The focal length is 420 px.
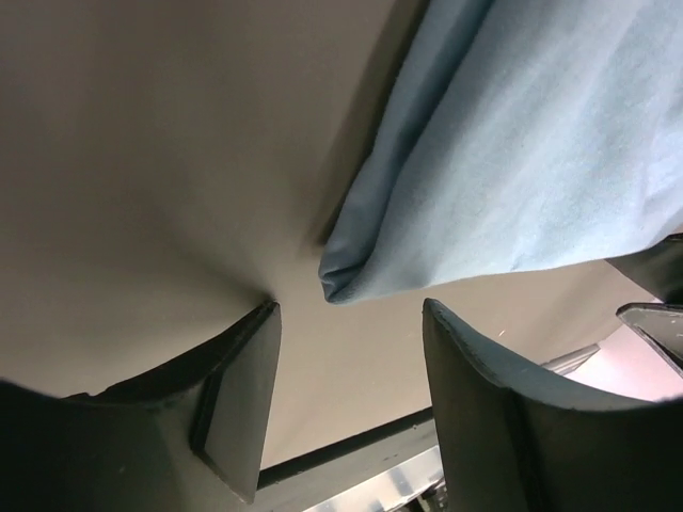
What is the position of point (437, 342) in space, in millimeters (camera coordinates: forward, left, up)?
(120, -26, -25)

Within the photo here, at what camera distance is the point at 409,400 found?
0.357 m

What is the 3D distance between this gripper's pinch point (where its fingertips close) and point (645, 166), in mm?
133

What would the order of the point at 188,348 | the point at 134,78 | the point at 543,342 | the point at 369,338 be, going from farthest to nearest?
the point at 543,342, the point at 369,338, the point at 188,348, the point at 134,78

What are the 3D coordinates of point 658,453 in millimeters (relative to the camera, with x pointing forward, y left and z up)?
(38, -29, -18)

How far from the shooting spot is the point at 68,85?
0.238 ft

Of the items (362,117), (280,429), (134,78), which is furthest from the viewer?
(280,429)

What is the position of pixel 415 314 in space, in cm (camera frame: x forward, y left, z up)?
(22.4, -3.7, -3.1)

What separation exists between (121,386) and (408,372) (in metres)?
0.242

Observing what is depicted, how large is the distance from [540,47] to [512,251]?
9.2 cm

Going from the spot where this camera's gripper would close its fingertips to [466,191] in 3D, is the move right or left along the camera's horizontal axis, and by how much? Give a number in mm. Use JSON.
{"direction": "right", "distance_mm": 32}

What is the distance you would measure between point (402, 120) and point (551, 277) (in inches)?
9.49

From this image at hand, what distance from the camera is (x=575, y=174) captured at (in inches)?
5.96

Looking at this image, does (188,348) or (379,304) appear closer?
(188,348)

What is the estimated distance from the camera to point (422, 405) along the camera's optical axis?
39.8 centimetres

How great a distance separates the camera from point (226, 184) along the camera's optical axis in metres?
0.104

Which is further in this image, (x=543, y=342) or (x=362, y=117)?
(x=543, y=342)

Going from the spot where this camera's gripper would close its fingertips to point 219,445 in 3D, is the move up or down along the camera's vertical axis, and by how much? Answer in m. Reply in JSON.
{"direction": "down", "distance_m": 0.018}

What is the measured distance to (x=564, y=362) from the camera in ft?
2.305

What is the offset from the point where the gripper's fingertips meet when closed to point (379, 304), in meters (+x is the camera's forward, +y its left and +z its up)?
(0.045, -0.014, -0.003)

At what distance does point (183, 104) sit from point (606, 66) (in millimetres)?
112

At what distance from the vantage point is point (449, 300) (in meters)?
0.235

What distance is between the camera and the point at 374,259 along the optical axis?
125mm

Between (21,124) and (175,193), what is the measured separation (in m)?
0.032

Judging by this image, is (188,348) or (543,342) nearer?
(188,348)

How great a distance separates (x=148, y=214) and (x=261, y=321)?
1.69 inches

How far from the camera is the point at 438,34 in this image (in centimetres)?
9.5
